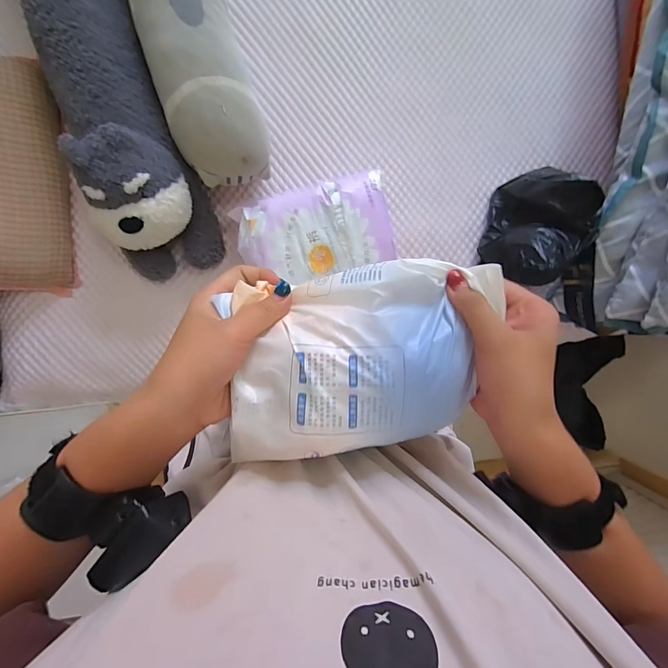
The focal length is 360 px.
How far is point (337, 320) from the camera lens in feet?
0.813

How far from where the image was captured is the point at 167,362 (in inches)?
9.11

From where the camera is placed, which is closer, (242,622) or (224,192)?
(242,622)

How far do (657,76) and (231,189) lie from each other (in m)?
0.836

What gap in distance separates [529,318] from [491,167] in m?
0.769

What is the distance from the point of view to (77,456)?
22.2 cm

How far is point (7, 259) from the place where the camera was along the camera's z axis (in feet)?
2.392

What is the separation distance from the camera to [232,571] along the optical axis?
7.10 inches

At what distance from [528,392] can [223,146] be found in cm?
65.8

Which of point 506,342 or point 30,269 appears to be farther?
point 30,269

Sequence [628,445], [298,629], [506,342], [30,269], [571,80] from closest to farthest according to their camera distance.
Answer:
[298,629]
[506,342]
[30,269]
[571,80]
[628,445]

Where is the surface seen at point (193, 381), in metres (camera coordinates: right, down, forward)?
(-0.086, 0.030, 0.230)

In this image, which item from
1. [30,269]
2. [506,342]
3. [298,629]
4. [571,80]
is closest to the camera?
[298,629]

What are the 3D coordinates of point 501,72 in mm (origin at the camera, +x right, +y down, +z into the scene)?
(394, -614, 845)

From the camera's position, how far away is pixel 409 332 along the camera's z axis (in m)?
0.240

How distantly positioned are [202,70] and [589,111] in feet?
2.875

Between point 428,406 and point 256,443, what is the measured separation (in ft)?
0.397

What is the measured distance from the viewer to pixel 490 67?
33.13 inches

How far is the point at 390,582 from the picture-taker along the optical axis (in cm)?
18.0

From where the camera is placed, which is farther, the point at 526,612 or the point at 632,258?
the point at 632,258

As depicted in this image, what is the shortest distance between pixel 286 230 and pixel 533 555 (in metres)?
0.654

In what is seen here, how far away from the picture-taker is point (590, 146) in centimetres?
86.2

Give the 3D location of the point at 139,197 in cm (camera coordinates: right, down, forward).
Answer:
(-34.3, -24.2, 66.5)
